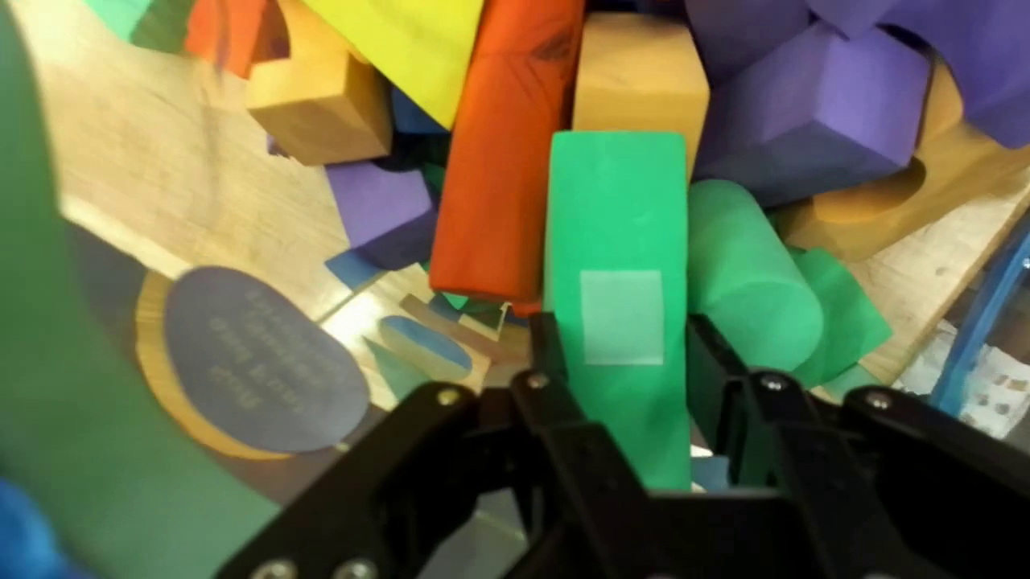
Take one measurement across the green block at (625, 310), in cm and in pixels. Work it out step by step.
Physical span ≈ 3.9 cm
Edge pixels: (543, 312), (686, 310)
Span in the image = √((686 − 543)² + (312 − 310)²) = 143 px
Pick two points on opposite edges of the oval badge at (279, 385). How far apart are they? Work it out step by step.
Physical span ≈ 5.6 cm
Edge pixels: (168, 293), (342, 438)
Span in the image = √((342 − 168)² + (438 − 293)²) = 226 px
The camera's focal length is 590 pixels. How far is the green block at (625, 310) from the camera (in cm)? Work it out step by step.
Depth = focal length × physical span / span in the image = 590 × 3.9 / 143 = 16.1 cm
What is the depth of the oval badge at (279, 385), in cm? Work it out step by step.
Depth = focal length × physical span / span in the image = 590 × 5.6 / 226 = 14.6 cm
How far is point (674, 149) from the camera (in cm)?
16.2
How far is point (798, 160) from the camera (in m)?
0.196
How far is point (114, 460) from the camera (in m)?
0.108
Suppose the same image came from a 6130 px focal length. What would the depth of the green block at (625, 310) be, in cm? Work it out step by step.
Depth = focal length × physical span / span in the image = 6130 × 3.9 / 143 = 167.2 cm
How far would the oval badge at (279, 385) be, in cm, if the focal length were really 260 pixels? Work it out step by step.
Depth = focal length × physical span / span in the image = 260 × 5.6 / 226 = 6.4 cm
